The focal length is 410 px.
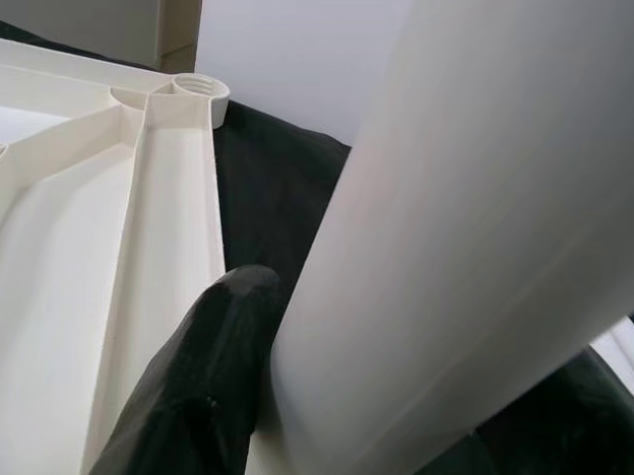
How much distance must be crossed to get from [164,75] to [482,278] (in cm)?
34.7

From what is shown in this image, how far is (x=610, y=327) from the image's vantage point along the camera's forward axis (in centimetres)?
5.5

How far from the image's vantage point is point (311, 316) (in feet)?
0.193

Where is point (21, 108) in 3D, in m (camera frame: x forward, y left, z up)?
(0.275, 0.200, 0.088)

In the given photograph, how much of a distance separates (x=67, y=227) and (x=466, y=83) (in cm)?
21.2

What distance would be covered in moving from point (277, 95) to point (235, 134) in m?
0.099

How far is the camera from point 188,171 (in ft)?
0.866

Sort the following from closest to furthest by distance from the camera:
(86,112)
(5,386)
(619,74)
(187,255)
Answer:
(619,74) < (5,386) < (187,255) < (86,112)

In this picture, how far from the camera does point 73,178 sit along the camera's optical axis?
23.3 cm

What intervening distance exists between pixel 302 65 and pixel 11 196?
0.288m

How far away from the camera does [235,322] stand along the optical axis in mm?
67

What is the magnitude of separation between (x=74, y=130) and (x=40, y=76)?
0.084 metres

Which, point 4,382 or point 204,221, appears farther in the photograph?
point 204,221

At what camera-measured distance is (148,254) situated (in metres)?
0.198

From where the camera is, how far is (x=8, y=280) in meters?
0.169

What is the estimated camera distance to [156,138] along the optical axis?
283 mm

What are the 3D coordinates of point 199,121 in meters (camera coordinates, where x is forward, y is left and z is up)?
(0.306, 0.089, 0.088)

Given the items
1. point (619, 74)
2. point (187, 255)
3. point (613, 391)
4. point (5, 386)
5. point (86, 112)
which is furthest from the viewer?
point (86, 112)

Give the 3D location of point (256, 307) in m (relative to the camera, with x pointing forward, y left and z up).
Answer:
(0.071, 0.011, -0.012)

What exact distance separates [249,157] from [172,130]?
6.1cm

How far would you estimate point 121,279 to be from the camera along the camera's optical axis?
0.589 feet

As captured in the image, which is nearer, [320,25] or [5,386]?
[5,386]

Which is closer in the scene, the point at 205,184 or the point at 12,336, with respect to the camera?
the point at 12,336
